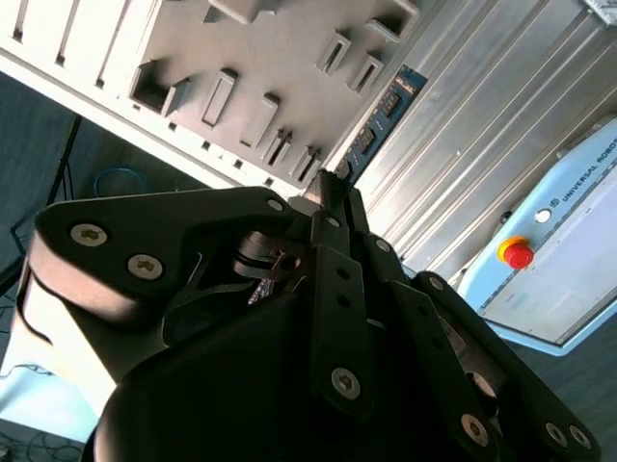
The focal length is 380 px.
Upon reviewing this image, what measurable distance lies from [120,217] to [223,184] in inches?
14.34

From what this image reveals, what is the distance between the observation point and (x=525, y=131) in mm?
408

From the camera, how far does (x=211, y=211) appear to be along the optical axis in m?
0.100

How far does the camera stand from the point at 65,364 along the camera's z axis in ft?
0.251

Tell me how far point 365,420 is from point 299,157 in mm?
369

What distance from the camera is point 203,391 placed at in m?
0.061

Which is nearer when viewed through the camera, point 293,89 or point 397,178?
point 293,89

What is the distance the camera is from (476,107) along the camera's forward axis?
39.5 centimetres

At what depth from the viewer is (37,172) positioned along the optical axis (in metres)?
1.335

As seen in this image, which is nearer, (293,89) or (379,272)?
(379,272)

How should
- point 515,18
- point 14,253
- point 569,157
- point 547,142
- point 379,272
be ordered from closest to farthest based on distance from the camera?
1. point 379,272
2. point 515,18
3. point 569,157
4. point 547,142
5. point 14,253

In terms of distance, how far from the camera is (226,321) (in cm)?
7.6

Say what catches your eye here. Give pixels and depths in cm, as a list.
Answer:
- slatted table (481, 125): 40.5 cm

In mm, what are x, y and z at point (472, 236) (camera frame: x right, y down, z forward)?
(206, 10, 474)

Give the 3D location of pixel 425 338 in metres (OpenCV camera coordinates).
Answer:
(0.027, 0.026, 0.088)

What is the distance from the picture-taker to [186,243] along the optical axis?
0.088m

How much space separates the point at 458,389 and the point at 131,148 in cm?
138.3

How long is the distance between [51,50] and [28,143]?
45.48 inches
